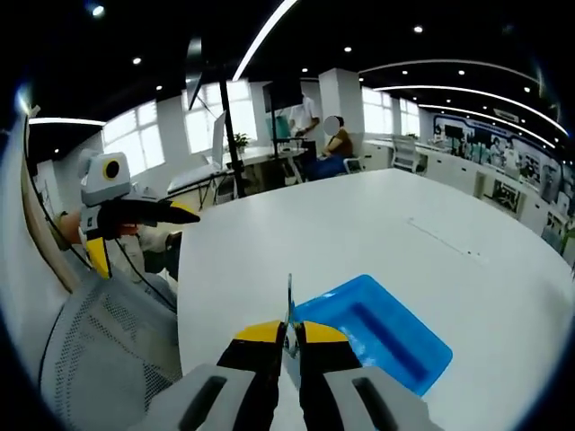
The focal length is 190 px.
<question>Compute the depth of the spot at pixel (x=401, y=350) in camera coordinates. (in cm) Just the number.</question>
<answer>17.0</answer>
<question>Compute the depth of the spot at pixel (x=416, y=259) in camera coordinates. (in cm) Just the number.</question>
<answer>31.7</answer>
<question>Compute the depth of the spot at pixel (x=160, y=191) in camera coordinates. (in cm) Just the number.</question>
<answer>343.6</answer>
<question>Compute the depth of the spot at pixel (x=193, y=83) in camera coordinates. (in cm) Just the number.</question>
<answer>54.1</answer>
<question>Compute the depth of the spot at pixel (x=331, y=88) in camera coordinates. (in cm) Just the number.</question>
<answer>289.5</answer>
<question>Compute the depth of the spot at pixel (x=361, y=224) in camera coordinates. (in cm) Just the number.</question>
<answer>45.7</answer>
